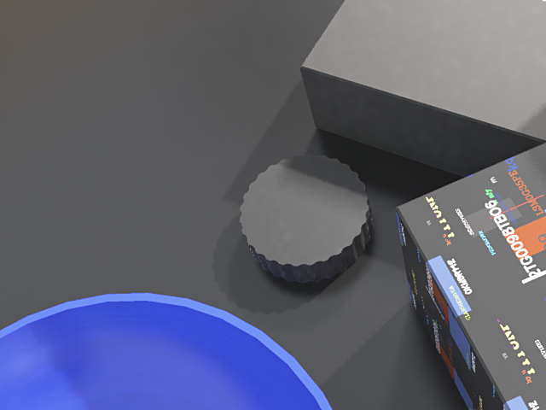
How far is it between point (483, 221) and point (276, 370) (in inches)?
3.39

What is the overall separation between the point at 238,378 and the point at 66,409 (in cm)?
7.1

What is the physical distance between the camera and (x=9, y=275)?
39.4 cm

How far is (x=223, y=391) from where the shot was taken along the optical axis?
32.3 cm

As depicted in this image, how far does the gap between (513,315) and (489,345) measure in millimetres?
12

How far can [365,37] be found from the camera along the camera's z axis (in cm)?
36.8

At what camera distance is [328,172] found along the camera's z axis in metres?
0.37

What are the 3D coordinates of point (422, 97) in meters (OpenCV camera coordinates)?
(0.058, -0.042, 0.345)

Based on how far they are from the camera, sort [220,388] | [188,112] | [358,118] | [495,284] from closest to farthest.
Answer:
1. [495,284]
2. [220,388]
3. [358,118]
4. [188,112]

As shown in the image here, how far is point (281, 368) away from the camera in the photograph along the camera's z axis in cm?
30.1

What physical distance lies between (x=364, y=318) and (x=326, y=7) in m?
0.17

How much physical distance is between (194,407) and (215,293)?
0.05m

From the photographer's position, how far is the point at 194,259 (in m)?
0.38

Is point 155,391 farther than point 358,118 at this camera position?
No

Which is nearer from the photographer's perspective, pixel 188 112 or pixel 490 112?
pixel 490 112

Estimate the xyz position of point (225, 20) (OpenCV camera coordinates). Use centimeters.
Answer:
(-2.4, -9.4, 45.1)

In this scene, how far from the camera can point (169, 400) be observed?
33.3 cm

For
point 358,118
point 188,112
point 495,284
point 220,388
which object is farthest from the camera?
point 188,112

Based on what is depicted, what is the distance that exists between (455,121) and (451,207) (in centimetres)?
6.6

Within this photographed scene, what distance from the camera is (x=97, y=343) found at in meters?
0.33

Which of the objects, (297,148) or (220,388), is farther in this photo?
(297,148)

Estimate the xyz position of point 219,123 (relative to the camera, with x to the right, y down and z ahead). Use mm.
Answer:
(-25, -38, 415)

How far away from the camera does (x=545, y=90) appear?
0.34 meters
